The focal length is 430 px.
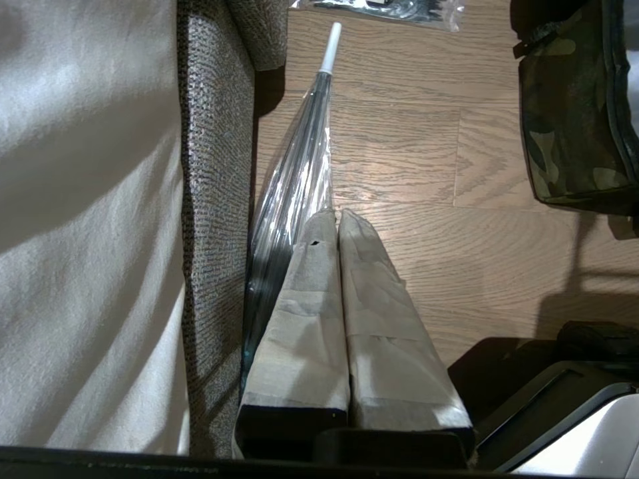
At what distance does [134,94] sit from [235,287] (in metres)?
0.254

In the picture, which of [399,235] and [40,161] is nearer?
[40,161]

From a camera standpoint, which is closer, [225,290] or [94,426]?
[94,426]

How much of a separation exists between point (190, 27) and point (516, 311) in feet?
1.740

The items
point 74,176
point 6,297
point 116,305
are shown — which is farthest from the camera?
point 116,305

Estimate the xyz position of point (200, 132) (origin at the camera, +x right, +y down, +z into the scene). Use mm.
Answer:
(-77, -69, 276)

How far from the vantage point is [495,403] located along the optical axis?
23.71 inches

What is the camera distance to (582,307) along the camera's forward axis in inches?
23.52

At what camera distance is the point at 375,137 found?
1.938 ft

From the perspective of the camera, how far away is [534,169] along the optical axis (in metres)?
0.577

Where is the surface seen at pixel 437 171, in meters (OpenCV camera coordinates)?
(0.157, -0.090, 0.593)

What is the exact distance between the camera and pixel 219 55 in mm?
295

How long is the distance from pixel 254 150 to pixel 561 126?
372 millimetres

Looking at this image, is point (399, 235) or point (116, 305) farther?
point (399, 235)

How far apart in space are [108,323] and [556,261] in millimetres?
588

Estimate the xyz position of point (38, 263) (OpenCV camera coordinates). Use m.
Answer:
(-0.084, 0.007, 0.124)

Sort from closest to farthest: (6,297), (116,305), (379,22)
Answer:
(6,297), (116,305), (379,22)

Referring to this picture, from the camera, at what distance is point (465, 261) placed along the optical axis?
595 millimetres

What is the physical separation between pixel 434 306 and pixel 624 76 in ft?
1.070

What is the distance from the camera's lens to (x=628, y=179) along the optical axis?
0.436 m

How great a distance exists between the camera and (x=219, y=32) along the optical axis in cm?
29.2

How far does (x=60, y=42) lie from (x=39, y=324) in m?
0.089

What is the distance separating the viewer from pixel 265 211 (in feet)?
1.850
